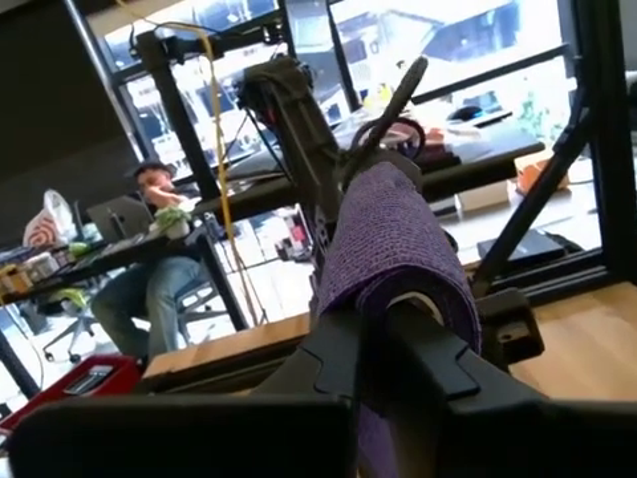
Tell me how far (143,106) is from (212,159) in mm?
2463

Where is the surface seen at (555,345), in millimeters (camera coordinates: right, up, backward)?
(278, -125, -499)

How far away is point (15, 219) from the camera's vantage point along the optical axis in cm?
316.6

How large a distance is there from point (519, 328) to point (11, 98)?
3.703 meters

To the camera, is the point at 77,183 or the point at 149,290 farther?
the point at 77,183

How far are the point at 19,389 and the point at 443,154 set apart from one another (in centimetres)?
303.0

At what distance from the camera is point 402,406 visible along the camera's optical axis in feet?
0.252

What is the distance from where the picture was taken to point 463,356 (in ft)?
0.232

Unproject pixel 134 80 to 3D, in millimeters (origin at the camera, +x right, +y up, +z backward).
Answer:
(-1343, 1158, -3132)

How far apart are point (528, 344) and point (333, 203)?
0.739ft

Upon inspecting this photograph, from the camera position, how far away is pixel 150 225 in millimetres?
2021

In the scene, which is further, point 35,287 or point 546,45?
point 546,45

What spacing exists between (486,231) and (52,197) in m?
3.024

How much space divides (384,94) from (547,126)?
1295 mm

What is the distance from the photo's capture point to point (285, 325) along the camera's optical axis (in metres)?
0.728

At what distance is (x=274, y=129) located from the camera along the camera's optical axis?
525 millimetres

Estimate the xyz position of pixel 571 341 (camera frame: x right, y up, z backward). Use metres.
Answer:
(0.294, -0.120, -0.494)

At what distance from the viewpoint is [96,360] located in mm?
2457

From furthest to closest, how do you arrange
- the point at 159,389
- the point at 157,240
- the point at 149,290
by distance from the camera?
1. the point at 149,290
2. the point at 157,240
3. the point at 159,389

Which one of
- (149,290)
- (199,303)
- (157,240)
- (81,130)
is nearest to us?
(157,240)

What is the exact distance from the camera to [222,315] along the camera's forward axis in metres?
2.611

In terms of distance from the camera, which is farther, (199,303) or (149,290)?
(199,303)

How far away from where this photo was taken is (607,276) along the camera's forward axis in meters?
0.563
